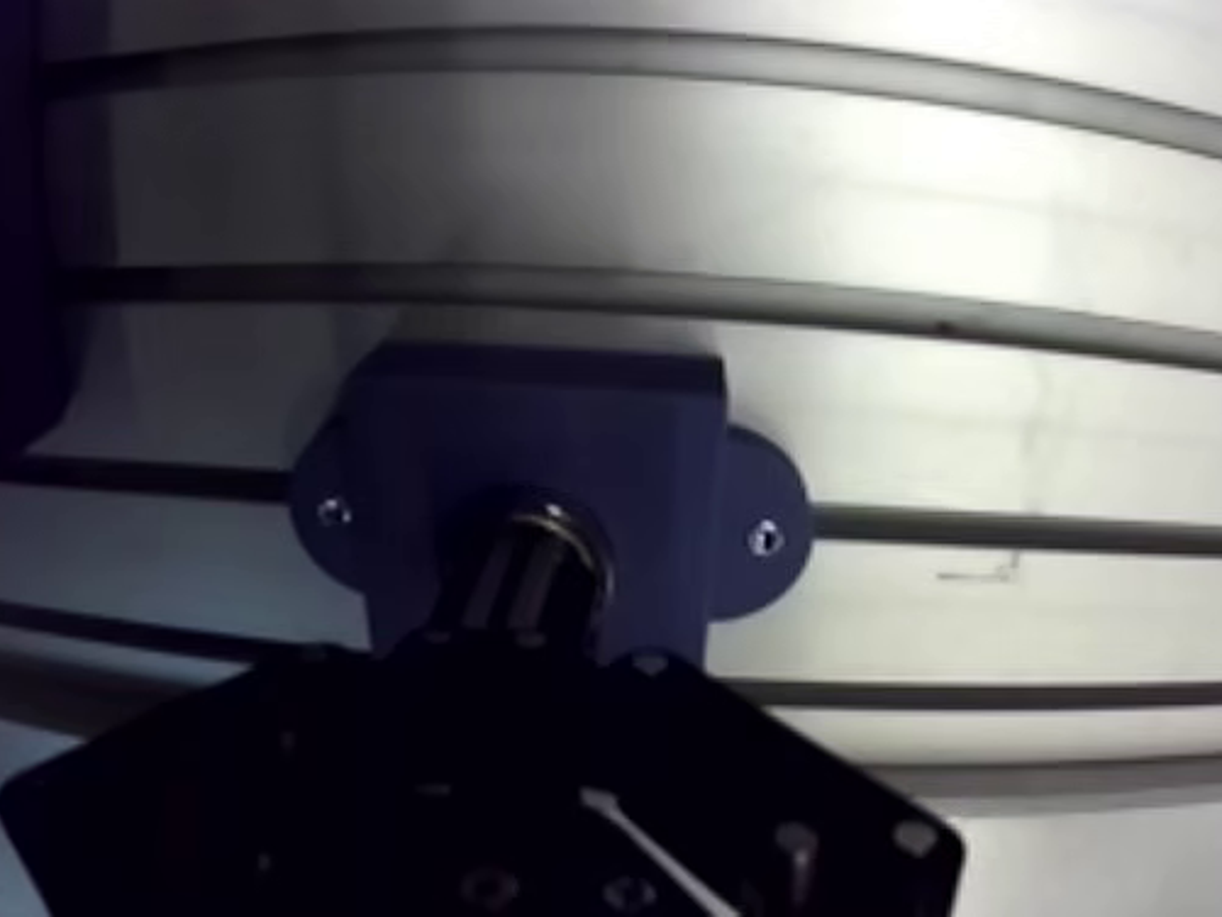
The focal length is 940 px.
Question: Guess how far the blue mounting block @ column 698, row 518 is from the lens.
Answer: approx. 18.2 centimetres

